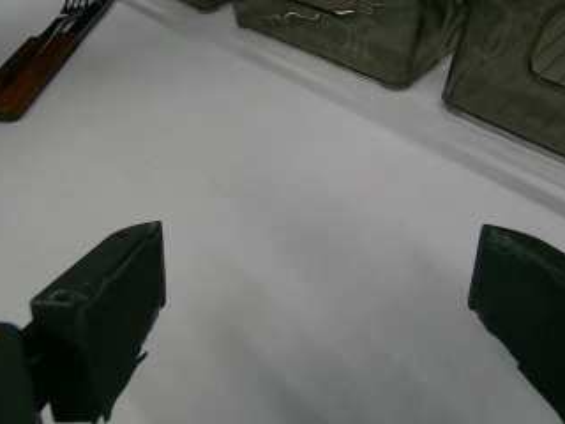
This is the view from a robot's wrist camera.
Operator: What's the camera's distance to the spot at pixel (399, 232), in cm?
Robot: 15.8 centimeters
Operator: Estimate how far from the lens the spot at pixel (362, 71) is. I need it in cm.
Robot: 22.7 centimeters
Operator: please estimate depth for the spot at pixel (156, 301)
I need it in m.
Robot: 0.082 meters
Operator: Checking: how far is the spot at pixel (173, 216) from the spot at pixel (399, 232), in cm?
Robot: 9.9 centimeters
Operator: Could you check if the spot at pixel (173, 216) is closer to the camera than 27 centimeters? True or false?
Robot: true
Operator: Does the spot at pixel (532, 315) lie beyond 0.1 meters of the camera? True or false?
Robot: false
